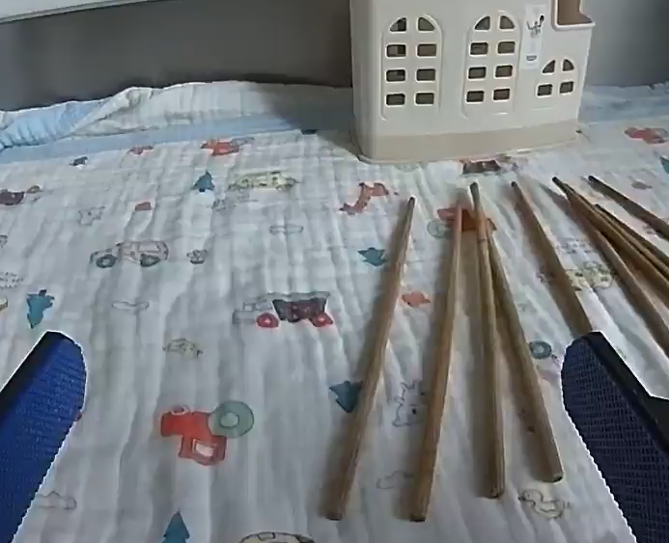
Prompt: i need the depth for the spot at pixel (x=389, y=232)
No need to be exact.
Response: About 381 mm

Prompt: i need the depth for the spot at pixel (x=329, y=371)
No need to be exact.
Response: About 293 mm

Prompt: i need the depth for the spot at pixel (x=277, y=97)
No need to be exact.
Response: About 518 mm

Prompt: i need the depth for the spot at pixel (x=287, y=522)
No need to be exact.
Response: About 228 mm

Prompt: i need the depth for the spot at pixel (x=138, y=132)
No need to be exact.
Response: About 502 mm

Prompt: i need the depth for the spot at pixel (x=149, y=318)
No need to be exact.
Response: About 321 mm

